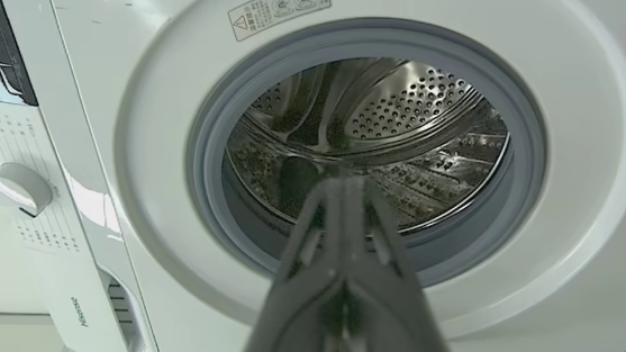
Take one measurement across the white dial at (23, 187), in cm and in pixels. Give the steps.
True size ≈ 5.3 cm
Edges: (1, 167), (45, 207)
Size in pixels = √((45 − 1)² + (207 − 167)²) = 59 px
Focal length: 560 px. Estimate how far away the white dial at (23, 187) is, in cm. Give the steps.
Distance from the camera = focal length × true size / size in pixels = 560 × 5.3 / 59 = 50.3 cm
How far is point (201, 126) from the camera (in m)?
0.49
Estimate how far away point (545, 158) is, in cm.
52.3
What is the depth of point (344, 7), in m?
0.43
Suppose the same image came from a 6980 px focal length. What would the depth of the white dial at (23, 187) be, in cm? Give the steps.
Distance from the camera = focal length × true size / size in pixels = 6980 × 5.3 / 59 = 627.0 cm
